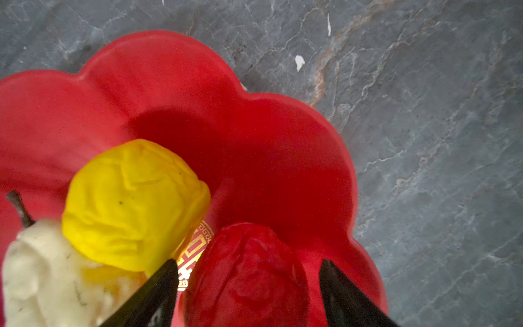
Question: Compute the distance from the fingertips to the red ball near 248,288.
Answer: 0.6 inches

